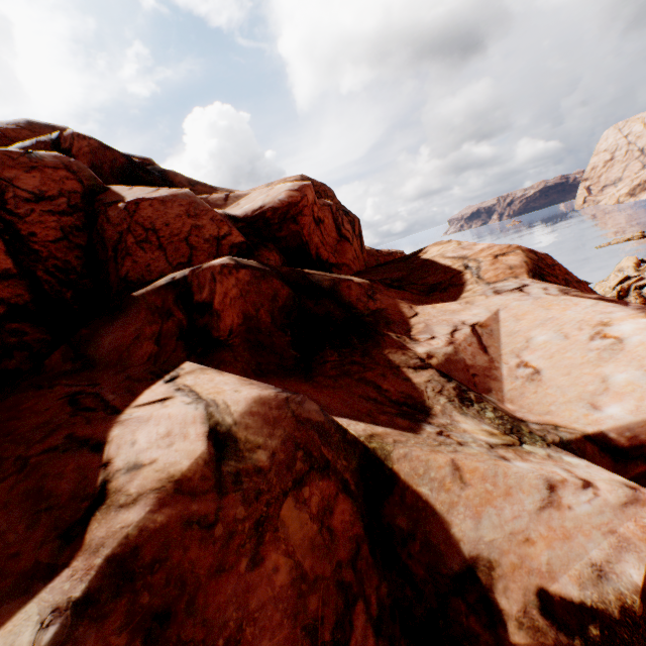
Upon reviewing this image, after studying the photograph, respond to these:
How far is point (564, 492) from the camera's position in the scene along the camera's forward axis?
4891 millimetres

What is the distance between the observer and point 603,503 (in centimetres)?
472

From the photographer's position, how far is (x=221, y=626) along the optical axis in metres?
3.39

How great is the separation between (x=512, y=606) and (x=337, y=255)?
16.2 meters

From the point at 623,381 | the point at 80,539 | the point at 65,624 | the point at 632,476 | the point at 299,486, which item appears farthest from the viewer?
the point at 623,381

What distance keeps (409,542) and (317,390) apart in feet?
12.7

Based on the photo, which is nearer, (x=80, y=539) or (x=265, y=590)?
(x=80, y=539)

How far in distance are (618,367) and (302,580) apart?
28.9 feet

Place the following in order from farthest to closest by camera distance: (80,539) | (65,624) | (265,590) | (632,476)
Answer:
1. (632,476)
2. (265,590)
3. (80,539)
4. (65,624)

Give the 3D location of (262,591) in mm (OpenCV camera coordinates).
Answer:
(-690, 3091, 3711)

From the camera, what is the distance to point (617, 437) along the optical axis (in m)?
7.13

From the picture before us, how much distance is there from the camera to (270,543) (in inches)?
157

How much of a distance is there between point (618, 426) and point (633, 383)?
122 cm

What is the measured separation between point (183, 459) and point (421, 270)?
14472mm

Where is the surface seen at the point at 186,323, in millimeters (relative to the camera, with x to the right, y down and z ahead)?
(-3665, 14, 8656)

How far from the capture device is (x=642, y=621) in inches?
147

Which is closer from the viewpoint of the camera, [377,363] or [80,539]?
[80,539]

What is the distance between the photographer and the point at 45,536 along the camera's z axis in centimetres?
345

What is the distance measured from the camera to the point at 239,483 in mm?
4234

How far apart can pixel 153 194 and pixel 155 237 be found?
2.53 metres

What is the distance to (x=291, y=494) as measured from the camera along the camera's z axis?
443 centimetres

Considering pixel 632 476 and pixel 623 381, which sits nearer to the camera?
pixel 632 476

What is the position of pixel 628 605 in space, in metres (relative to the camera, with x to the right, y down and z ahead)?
(3.59, 3.32, 3.80)
